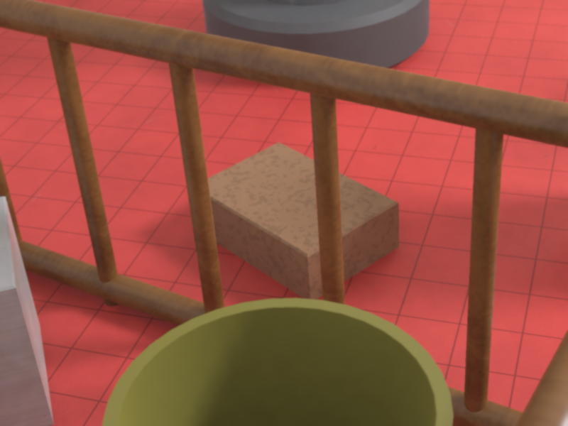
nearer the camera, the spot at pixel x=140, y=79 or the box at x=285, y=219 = the box at x=285, y=219
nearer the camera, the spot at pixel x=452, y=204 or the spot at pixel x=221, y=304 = the spot at pixel x=221, y=304
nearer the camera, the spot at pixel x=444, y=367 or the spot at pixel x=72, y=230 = the spot at pixel x=444, y=367
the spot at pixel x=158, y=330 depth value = 373 mm
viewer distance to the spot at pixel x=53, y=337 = 374 mm
